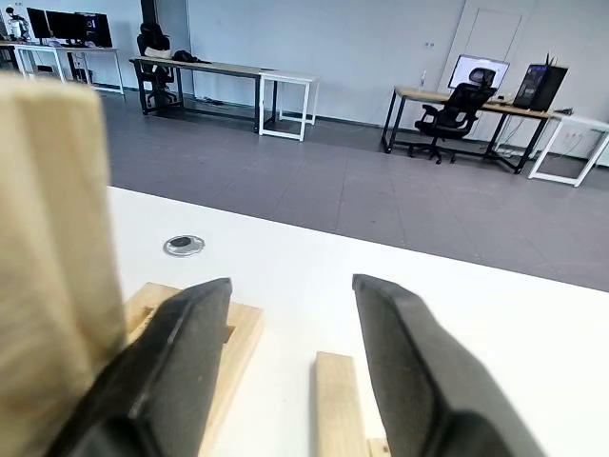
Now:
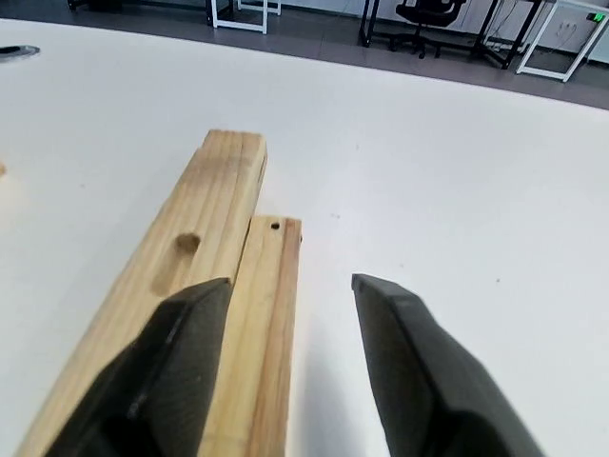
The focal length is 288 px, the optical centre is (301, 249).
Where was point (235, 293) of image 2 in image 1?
out of view
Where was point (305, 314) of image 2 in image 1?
out of view
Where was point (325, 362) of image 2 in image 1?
out of view
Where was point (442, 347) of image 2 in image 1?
on the gripper
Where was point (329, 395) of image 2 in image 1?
out of view
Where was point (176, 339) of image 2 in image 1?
on the gripper
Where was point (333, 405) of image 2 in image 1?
out of view
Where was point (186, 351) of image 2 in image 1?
on the gripper
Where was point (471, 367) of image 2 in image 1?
on the gripper
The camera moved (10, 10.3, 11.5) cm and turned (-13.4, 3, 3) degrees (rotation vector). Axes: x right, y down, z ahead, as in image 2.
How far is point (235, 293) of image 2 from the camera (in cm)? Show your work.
In image 1: out of view, so can't triangulate
Depth ≈ 11.5 cm
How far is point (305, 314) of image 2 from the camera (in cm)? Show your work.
In image 1: out of view, so can't triangulate
Depth ≈ 13.1 cm
